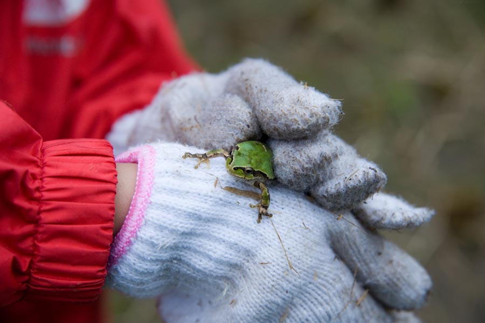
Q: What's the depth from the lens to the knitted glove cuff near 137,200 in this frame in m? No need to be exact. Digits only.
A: 0.23
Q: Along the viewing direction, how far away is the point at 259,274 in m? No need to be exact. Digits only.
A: 0.24
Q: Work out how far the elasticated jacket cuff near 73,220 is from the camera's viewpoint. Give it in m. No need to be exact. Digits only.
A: 0.22
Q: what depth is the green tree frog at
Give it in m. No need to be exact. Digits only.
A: 0.23
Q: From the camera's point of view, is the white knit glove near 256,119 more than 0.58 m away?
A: no
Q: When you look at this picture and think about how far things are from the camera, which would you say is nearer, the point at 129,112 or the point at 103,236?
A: point at 103,236
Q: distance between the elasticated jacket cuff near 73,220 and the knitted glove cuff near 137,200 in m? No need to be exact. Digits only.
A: 0.03
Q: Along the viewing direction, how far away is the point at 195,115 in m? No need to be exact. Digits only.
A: 0.28
